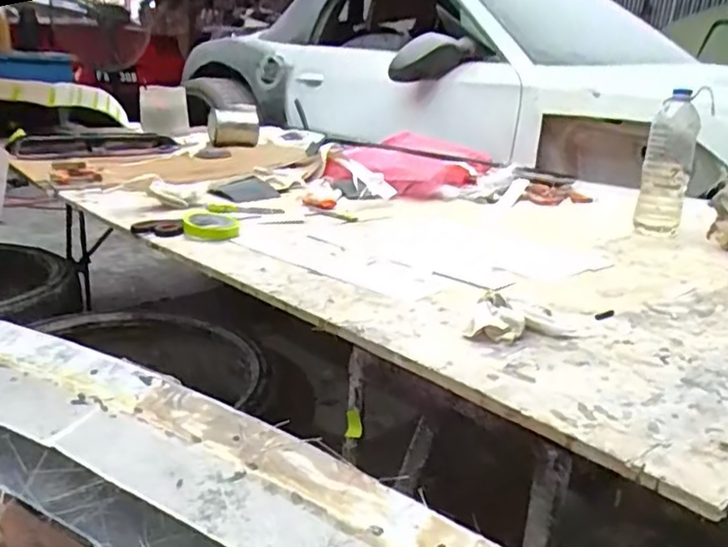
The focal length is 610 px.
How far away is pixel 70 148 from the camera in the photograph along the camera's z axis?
4.812 feet

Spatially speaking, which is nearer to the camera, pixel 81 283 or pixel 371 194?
pixel 371 194

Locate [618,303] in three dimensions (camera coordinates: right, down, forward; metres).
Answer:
(0.314, 0.036, 0.754)

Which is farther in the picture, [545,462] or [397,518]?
[545,462]

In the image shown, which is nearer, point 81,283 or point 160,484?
point 160,484

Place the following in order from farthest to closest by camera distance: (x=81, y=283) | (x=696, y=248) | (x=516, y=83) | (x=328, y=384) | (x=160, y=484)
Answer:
1. (x=516, y=83)
2. (x=81, y=283)
3. (x=328, y=384)
4. (x=696, y=248)
5. (x=160, y=484)

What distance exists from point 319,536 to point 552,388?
25.1 cm

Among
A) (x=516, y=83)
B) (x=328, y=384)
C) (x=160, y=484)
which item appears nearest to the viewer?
(x=160, y=484)

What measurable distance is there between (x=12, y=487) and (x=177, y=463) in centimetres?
13.2

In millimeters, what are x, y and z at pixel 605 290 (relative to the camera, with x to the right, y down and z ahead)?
(313, 23, 791)

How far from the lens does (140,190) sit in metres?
1.165

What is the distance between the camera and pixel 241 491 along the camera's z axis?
0.430 metres

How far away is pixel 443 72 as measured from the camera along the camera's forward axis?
7.202 ft

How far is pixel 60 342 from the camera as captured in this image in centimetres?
58.1

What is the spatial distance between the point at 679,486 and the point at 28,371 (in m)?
0.535

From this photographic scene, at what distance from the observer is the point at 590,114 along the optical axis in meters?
1.673

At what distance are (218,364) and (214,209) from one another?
424 millimetres

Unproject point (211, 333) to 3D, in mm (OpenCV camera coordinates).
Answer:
(-336, 133, 1351)

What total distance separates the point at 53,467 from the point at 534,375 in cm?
41.1

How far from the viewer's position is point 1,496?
472 millimetres

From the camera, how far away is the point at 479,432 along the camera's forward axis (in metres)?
1.269

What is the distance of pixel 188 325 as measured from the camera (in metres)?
1.390

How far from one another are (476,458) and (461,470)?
0.042 meters
